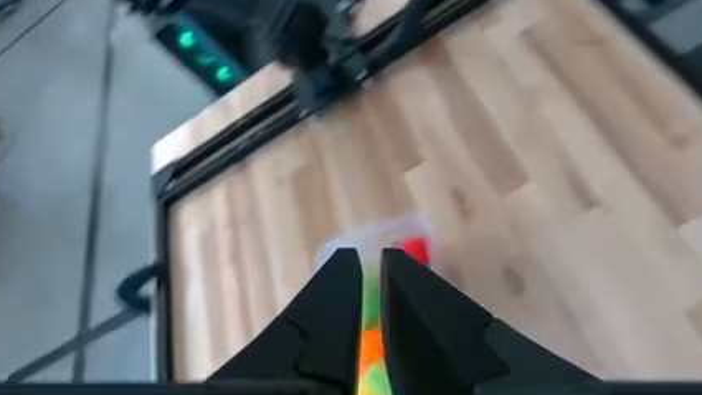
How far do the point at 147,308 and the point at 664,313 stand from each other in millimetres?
698

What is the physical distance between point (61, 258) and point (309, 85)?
2.38 meters

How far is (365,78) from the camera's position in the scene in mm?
826

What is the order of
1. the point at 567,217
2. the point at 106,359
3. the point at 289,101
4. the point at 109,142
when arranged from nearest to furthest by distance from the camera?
the point at 567,217 → the point at 289,101 → the point at 106,359 → the point at 109,142

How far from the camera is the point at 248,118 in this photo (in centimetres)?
92.5

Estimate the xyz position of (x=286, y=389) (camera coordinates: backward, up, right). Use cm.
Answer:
(-3.6, -1.3, -0.4)

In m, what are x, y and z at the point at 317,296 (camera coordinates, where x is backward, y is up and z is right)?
(-0.083, -0.015, -0.005)

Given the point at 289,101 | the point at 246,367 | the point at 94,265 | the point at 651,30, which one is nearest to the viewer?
the point at 246,367

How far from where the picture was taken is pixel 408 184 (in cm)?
70.2

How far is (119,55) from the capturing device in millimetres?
3545

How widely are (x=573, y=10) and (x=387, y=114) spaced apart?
0.919ft

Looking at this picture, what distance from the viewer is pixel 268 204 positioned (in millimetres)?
820

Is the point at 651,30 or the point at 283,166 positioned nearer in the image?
the point at 651,30

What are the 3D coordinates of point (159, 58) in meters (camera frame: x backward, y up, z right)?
(-3.224, 0.857, -1.185)

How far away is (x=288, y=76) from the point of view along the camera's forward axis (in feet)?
3.05

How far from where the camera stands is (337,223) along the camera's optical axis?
2.395ft

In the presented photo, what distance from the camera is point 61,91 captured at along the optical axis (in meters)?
3.75

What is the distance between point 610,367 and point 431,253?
0.22m

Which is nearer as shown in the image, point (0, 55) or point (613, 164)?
point (613, 164)

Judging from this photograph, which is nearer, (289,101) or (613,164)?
(613,164)

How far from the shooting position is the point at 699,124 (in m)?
0.55

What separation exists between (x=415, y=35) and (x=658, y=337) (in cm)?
52.8

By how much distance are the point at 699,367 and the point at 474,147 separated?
0.33 meters
